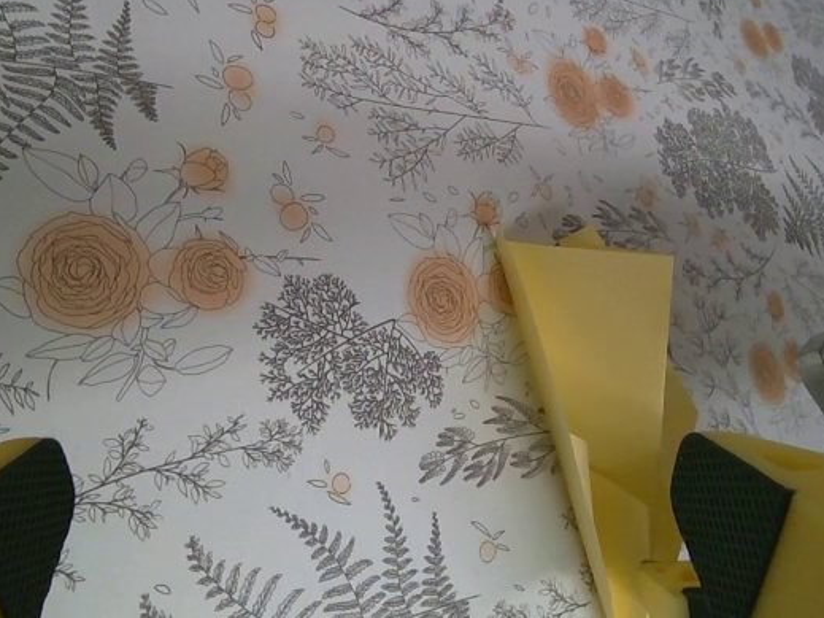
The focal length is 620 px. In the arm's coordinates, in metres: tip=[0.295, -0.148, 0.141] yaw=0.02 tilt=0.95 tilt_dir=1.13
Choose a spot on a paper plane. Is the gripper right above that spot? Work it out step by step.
Paper plane: at (599, 332)
Going straight down, the gripper lands at: (159, 472)
Error right in the picture ≈ 0.175 m
Error up in the picture ≈ 0.056 m
Picture right, in the arm's axes = (cos(yaw), sin(yaw)) = (cos(0.02), sin(0.02)) = (1.000, 0.020)
Picture up, in the arm's axes = (-sin(yaw), cos(yaw)) = (-0.020, 1.000)
Move = error right × picture right + error up × picture up = 0.175 × (1.000, 0.020) + 0.056 × (-0.020, 1.000) = (0.174, 0.059) m
Goal = tip + move = (0.295, -0.148) + (0.174, 0.059) = (0.469, -0.089) m
Distance to move = √(0.174² + 0.059²) = 0.184 m
Lined up (within 0.02 m)? 0.184 ≥ 0.02, so no
